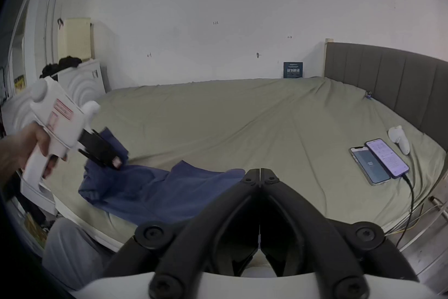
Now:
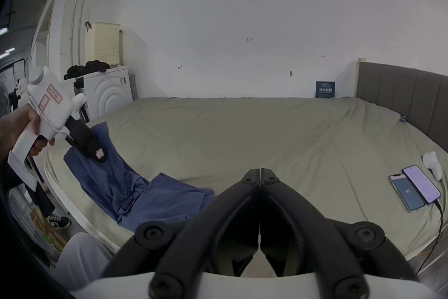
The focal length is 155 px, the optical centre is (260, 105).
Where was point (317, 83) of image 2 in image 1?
[285, 63]
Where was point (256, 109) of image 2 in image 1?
[221, 90]
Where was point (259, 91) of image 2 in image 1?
[227, 74]
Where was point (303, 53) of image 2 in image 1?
[270, 34]
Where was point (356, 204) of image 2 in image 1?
[311, 174]
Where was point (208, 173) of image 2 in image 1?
[169, 150]
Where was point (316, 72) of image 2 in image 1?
[283, 53]
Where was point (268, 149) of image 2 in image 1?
[227, 125]
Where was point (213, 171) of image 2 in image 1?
[174, 147]
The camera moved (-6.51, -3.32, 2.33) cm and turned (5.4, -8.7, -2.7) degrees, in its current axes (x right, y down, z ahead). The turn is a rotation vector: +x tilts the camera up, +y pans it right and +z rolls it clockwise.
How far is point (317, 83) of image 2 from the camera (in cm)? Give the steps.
Match in image 1: (285, 63)
Lens distortion: small
Corrected for the turn = (285, 63) rotated by (-5.4, 8.7, 2.7) degrees = (311, 79)
Shift in x = 311 - 317 = -6 px, too small to triangulate
Depth ≈ 125.2 cm
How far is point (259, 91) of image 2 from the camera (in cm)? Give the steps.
Match in image 1: (227, 74)
Lens distortion: small
Corrected for the turn = (227, 74) rotated by (-5.4, 8.7, 2.7) degrees = (252, 89)
Shift in x = 252 - 259 = -7 px, too small to triangulate
Depth ≈ 129.4 cm
